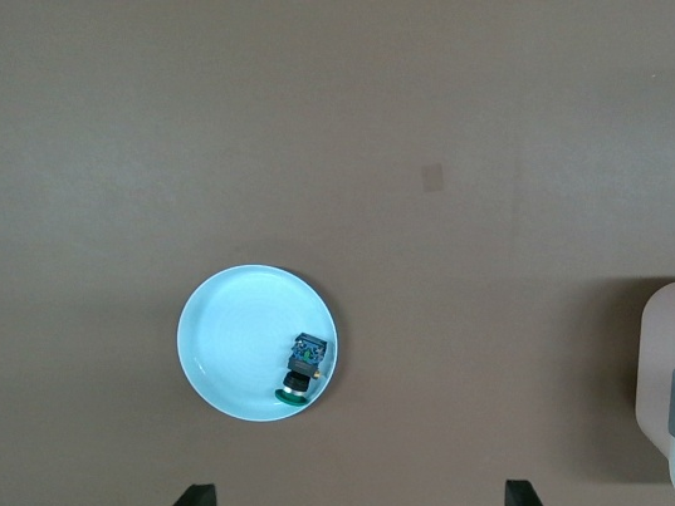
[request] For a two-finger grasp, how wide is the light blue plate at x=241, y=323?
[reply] 0.185 m
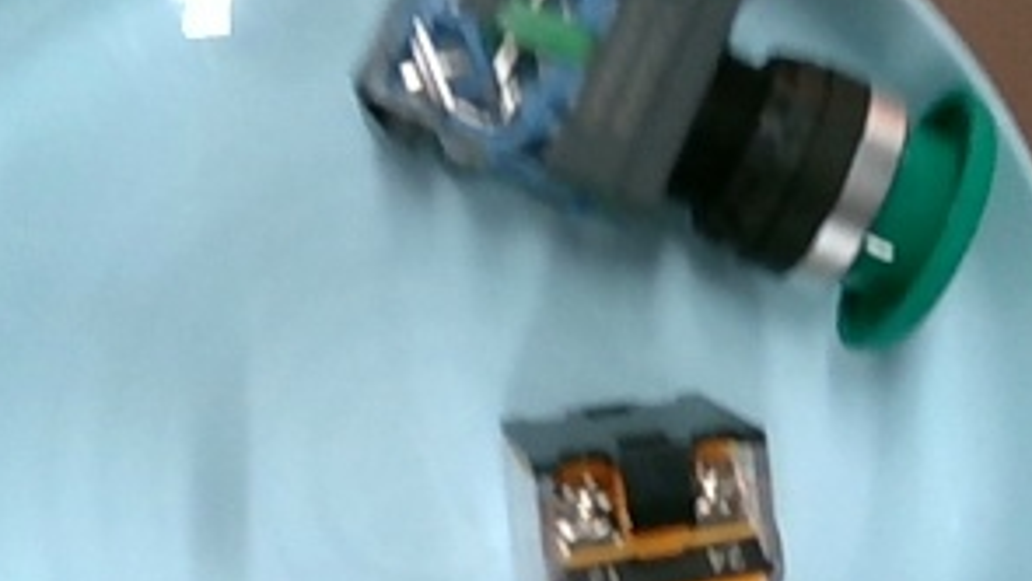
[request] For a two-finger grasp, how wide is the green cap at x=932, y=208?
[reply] 0.012 m
